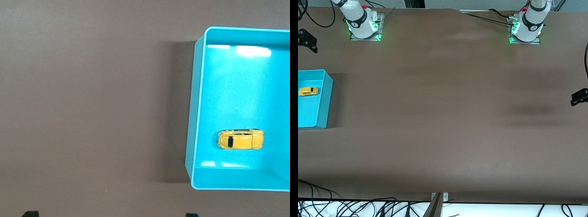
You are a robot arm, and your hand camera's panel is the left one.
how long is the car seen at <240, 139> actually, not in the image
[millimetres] about 102 mm
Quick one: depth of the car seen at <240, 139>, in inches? about 22.0 in
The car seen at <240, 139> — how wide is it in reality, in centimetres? about 4.4 cm
